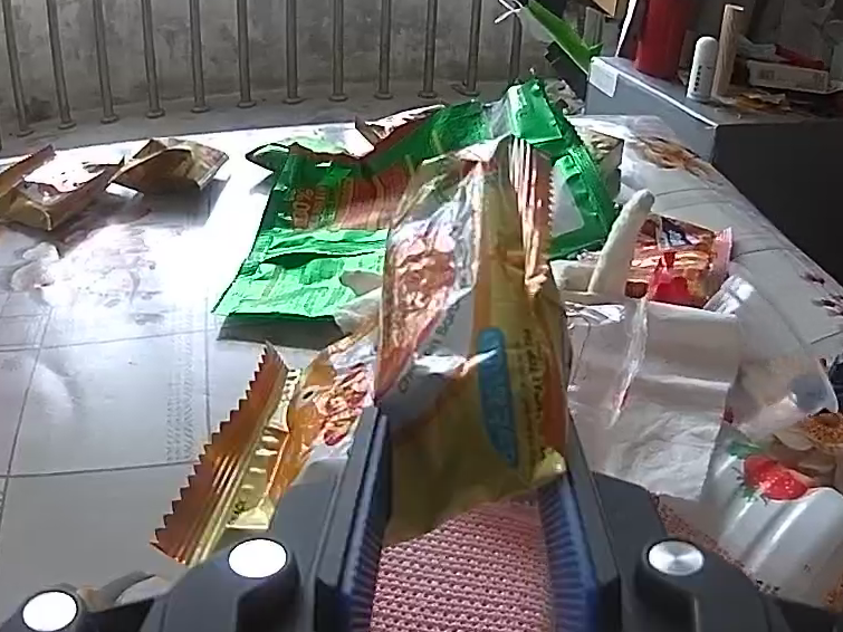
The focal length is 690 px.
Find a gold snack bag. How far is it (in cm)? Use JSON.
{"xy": [468, 383], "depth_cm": 10.6}
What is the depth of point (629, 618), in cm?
6.9
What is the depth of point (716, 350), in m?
0.244
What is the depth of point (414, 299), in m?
0.126
